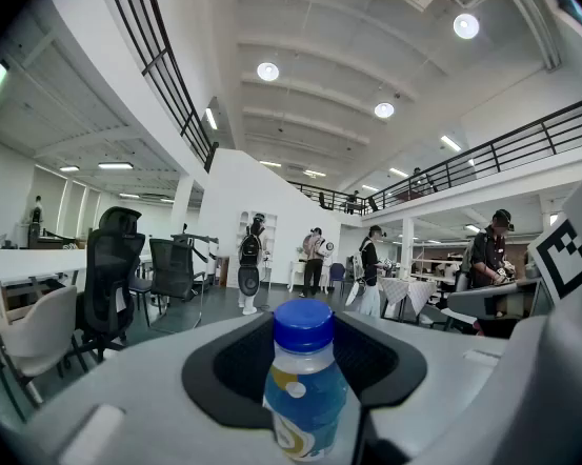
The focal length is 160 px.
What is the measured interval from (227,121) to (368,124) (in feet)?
17.926

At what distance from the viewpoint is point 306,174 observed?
30.017ft

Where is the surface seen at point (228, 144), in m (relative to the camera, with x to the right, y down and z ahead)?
(-2.783, -3.896, 6.378)

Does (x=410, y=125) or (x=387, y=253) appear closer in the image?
(x=410, y=125)

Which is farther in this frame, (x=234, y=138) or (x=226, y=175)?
(x=234, y=138)

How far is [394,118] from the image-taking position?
4.707m

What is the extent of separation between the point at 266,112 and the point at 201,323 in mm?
7103

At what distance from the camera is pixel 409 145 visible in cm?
441.8

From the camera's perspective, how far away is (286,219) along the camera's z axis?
4359 millimetres

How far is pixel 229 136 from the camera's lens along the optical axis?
18.061ft

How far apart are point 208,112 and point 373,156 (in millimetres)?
7013

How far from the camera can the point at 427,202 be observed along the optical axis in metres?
3.321

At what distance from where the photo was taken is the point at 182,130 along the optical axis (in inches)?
101.97

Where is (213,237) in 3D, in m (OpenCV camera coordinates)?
(-2.009, 0.116, 3.912)

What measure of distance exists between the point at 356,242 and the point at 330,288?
167.83 inches

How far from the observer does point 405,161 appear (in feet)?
19.109
